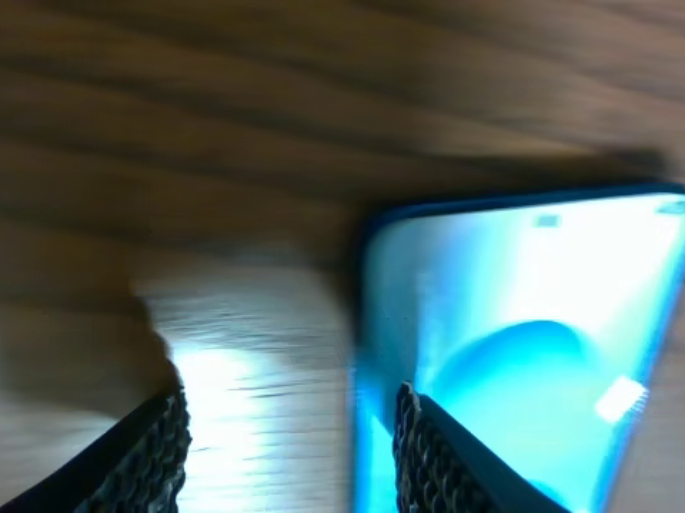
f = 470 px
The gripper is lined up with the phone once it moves 0.049 metres right and 0.024 metres up.
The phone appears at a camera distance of 0.097 metres.
